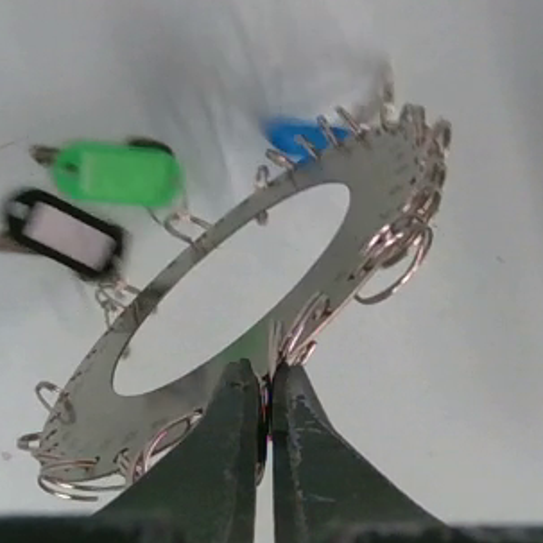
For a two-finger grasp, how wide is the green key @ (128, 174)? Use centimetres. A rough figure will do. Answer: Roughly 2cm.
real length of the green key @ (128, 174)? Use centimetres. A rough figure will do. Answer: Around 5cm long.
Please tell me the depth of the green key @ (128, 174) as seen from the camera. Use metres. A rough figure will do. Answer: The camera is 0.28m from the green key @ (128, 174).
